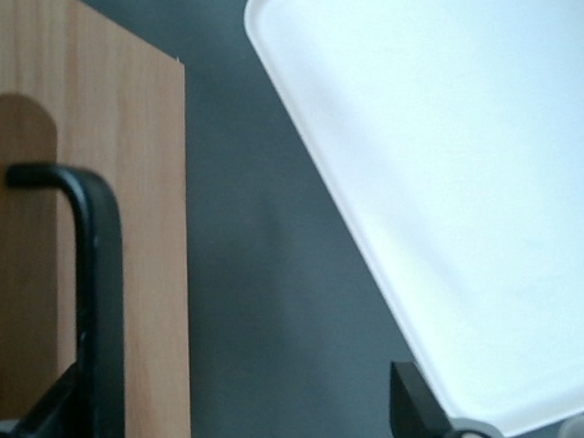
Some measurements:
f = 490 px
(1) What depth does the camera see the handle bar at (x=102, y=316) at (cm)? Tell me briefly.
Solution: Depth: 13 centimeters.
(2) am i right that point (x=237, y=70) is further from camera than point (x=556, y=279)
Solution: yes
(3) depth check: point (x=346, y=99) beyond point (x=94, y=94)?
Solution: yes
